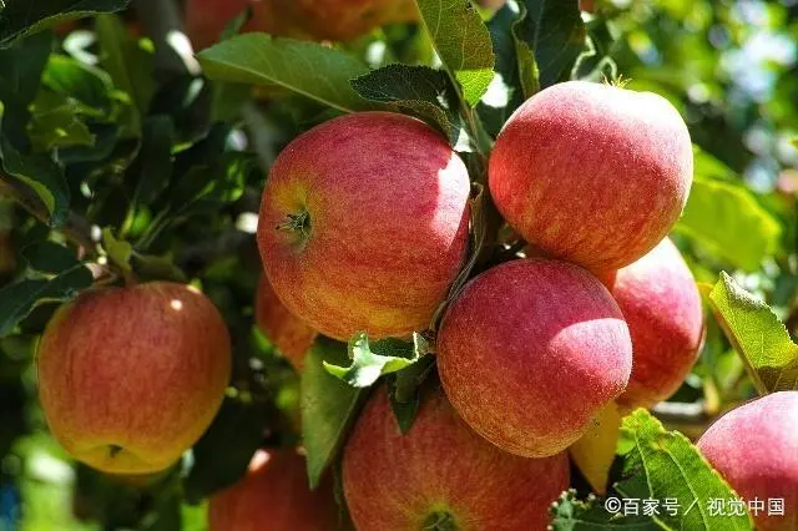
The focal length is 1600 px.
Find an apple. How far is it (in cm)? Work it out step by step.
Pixel: (364, 224)
Endpoints: (332, 337), (397, 115)
Apparent size = sqrt((397 - 332)^2 + (337 - 115)^2) = 231 px
Physical size: about 7.4 cm
Distance = focal length * physical size / apparent size = 1600 * 7.4 / 231 = 51.3 cm
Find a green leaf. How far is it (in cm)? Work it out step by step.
Pixel: (288, 67)
Endpoints: (201, 51), (373, 104)
Apparent size = sqrt((373 - 201)^2 + (104 - 51)^2) = 180 px
Physical size: about 6.6 cm
Distance = focal length * physical size / apparent size = 1600 * 6.6 / 180 = 58.7 cm
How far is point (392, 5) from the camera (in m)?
0.776
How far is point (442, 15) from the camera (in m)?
0.542
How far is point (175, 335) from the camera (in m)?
0.596
